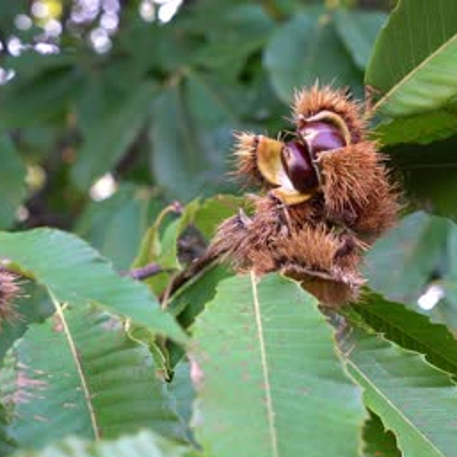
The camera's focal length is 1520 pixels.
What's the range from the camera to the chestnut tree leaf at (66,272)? Roughly 0.553 m from the viewpoint.
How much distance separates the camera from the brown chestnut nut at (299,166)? It's roughly 0.656 m from the lens.
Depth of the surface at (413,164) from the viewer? Approximately 0.697 m.
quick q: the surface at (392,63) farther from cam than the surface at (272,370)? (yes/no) yes
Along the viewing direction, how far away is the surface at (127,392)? 0.577 m.
